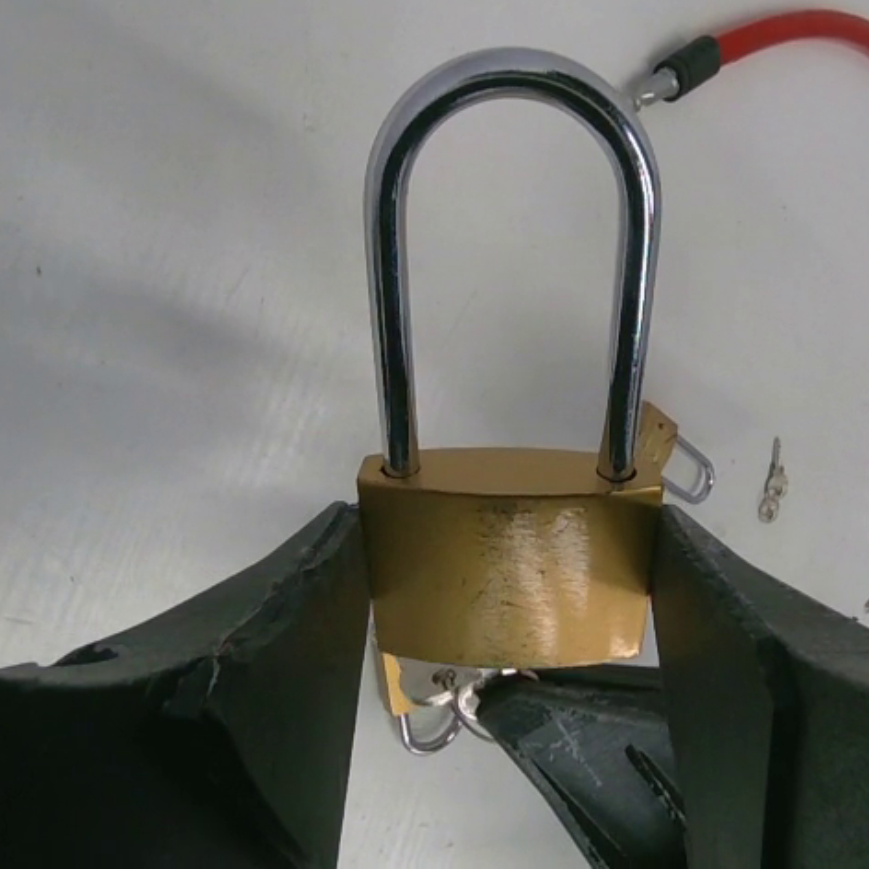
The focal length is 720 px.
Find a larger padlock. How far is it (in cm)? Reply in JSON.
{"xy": [507, 555], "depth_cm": 13.5}
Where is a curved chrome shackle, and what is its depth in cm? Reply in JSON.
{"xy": [510, 72], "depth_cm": 10.2}
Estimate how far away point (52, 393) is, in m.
0.18
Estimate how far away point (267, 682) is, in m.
0.08
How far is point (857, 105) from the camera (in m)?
0.39
